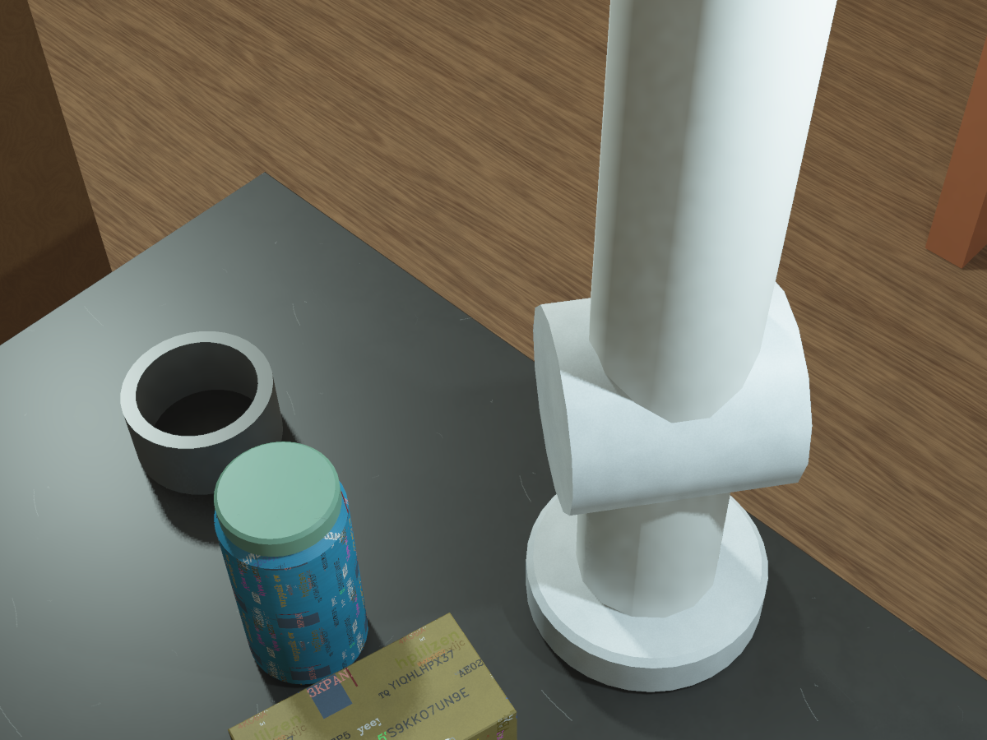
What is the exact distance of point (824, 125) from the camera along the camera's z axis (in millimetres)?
2560

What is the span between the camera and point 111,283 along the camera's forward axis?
1.043 metres

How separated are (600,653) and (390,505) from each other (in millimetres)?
178

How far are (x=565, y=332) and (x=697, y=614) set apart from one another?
217mm

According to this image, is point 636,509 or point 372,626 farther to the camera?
point 372,626

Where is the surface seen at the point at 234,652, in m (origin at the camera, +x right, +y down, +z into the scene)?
(-0.150, 0.163, 0.851)

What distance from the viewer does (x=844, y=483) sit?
2070 mm

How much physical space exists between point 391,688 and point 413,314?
332 millimetres

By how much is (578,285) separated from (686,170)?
177.3 cm

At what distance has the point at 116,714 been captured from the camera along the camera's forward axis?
82.7 centimetres

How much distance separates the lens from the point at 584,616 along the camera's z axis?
822mm

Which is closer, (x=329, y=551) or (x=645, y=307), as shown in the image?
(x=645, y=307)

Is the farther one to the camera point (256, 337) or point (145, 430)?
point (256, 337)

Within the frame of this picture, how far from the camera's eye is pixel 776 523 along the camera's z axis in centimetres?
202.9

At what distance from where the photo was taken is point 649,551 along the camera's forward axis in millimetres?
770

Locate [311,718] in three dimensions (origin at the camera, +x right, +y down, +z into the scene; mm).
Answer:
(-92, 176, 746)

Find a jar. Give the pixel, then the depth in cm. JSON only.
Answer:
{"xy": [291, 561], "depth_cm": 73.8}

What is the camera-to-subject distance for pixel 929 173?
2.477 meters
